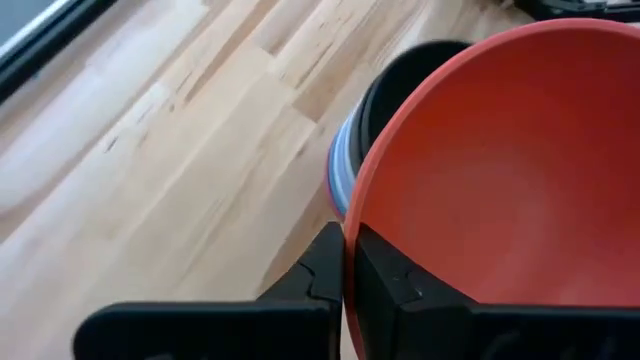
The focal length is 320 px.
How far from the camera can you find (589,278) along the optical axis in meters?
0.145

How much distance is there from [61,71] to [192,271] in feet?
0.849

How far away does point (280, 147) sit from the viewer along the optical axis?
386 mm

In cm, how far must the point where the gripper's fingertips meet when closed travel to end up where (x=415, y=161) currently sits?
3.9

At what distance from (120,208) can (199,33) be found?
8.91 inches

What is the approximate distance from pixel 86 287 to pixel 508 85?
0.375 meters

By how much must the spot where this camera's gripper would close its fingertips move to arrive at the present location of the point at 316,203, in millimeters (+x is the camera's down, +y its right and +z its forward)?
(5, -17, 271)

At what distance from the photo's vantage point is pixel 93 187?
12.91 inches

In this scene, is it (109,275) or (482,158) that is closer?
(482,158)

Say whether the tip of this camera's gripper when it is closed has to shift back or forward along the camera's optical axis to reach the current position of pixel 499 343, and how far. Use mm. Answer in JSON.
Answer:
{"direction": "back", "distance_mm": 74}

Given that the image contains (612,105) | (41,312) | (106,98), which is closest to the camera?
(612,105)

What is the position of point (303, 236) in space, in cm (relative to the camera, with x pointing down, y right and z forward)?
(6.1, -2.1, 36.8)

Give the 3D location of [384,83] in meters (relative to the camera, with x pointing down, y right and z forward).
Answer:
(-0.068, 0.043, 0.222)

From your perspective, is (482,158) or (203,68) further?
(203,68)

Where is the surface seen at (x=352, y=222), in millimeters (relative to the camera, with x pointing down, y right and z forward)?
(12, 9, 94)

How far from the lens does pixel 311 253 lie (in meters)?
0.081

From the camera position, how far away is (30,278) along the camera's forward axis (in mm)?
298

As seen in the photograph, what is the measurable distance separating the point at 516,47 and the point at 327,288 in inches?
4.04

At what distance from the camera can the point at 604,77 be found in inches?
4.78

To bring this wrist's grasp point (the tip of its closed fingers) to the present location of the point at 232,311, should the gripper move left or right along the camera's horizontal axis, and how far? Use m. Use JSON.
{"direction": "left", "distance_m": 0.020}

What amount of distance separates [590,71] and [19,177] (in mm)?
444

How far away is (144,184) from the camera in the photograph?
340 millimetres

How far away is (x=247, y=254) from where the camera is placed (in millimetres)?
349

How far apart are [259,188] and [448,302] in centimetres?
32.5

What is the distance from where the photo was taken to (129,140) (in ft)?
1.137

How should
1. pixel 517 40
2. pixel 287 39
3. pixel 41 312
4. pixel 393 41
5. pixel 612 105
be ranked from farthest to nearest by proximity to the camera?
pixel 393 41
pixel 287 39
pixel 41 312
pixel 612 105
pixel 517 40

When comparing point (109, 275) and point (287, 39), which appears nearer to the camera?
point (109, 275)
